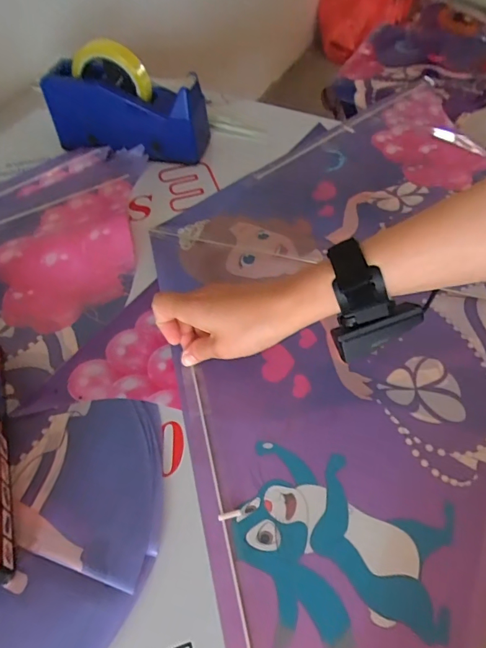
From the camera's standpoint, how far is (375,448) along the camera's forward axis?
35.7 cm

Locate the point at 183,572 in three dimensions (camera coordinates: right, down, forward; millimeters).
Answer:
(-43, 177, 307)

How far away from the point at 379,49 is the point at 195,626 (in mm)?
1054

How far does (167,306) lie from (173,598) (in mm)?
214

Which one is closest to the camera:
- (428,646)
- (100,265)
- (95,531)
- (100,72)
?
(428,646)

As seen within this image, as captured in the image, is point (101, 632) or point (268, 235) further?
point (268, 235)

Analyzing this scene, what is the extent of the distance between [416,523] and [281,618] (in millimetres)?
119

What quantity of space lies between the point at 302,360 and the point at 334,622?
20.3 cm

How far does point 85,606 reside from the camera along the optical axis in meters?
0.29

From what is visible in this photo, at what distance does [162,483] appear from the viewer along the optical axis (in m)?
0.34

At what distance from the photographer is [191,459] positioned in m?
0.35

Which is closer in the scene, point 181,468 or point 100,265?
point 181,468

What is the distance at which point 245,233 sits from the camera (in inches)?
19.93

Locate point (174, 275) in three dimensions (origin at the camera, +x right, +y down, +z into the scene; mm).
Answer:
(-75, -52, 471)

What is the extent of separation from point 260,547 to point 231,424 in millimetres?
97

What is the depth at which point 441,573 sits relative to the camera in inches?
11.91

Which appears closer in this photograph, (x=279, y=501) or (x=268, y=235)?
(x=279, y=501)

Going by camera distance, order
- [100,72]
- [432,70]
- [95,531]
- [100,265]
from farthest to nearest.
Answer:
[432,70] > [100,72] > [100,265] > [95,531]

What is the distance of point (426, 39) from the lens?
2.982ft

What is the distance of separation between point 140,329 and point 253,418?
149mm

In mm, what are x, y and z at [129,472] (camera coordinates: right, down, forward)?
(-92, 120, 350)

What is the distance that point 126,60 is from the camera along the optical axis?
0.53m

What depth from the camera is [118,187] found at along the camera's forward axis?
0.57 metres
